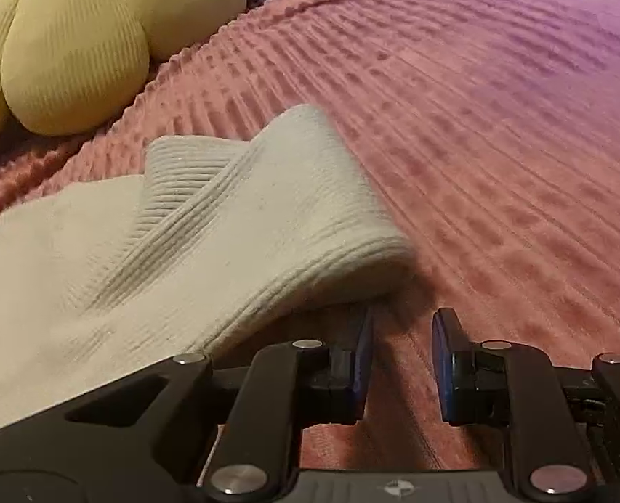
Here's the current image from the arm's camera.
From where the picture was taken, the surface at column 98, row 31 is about 459 millimetres away.
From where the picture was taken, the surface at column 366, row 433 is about 144 millimetres away.
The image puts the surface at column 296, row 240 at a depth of 152 millimetres.
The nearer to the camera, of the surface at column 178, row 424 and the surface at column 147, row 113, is the surface at column 178, row 424.
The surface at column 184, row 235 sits 193 millimetres from the camera.
